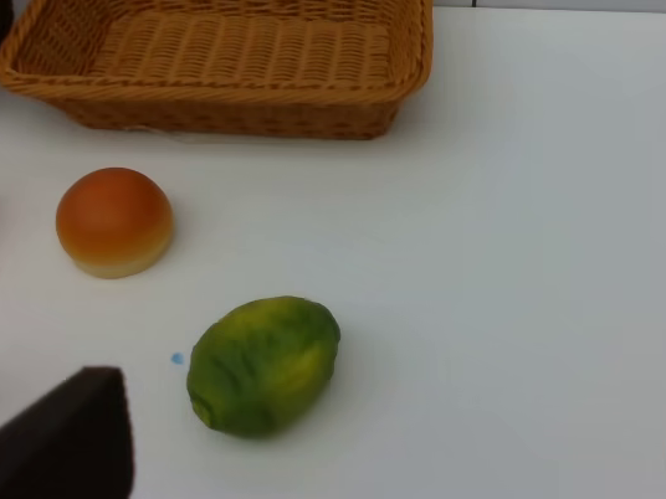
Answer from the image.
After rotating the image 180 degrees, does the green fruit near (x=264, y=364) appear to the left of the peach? yes
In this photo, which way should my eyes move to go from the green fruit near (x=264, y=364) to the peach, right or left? left
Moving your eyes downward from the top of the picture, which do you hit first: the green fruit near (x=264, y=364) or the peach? the peach
